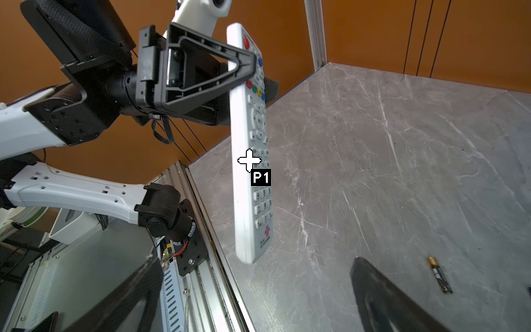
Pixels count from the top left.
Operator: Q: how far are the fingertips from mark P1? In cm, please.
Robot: 7.4 cm
